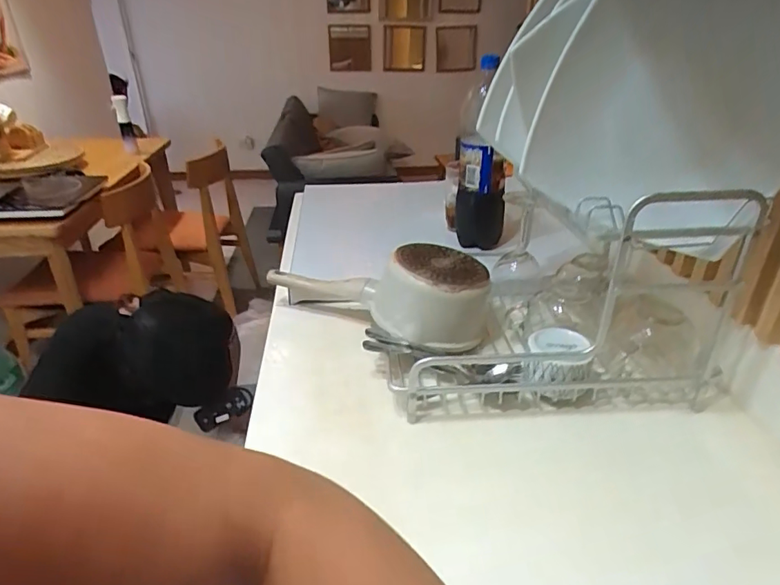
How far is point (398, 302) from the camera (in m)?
0.699
